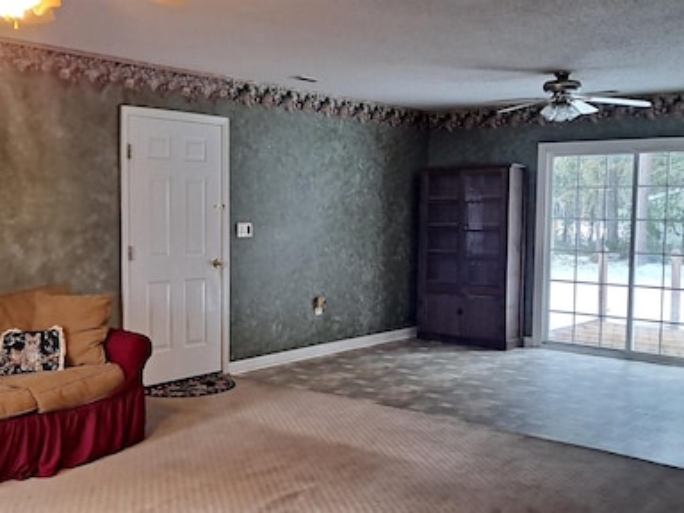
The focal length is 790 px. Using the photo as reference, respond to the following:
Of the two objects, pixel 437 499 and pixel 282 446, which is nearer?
pixel 437 499

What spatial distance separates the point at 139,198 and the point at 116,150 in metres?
0.38

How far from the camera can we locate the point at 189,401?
540cm

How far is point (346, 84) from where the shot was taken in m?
6.49

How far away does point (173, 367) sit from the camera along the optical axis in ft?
19.5

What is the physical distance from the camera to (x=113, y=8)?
399 cm

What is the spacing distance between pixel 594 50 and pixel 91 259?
3568mm

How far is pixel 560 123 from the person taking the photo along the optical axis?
7.60 metres

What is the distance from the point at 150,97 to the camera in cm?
567

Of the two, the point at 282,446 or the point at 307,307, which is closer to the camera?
the point at 282,446

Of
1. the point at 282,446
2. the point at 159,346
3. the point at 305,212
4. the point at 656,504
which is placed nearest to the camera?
the point at 656,504

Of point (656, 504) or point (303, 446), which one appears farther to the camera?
point (303, 446)

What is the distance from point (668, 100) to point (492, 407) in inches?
132

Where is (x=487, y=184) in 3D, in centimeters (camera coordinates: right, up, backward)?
(141, 70, -776)

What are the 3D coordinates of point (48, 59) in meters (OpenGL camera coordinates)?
(-1.89, 1.27, -5.04)

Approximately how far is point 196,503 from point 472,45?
10.2 feet

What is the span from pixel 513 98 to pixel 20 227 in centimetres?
441

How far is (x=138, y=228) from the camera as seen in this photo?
5642 millimetres

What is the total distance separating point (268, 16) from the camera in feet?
13.7

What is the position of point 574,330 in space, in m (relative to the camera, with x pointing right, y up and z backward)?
(2.22, -0.71, -7.66)

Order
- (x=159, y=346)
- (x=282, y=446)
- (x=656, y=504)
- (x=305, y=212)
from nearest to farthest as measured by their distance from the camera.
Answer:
1. (x=656, y=504)
2. (x=282, y=446)
3. (x=159, y=346)
4. (x=305, y=212)

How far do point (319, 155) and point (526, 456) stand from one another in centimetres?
372

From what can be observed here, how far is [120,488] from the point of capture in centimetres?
366
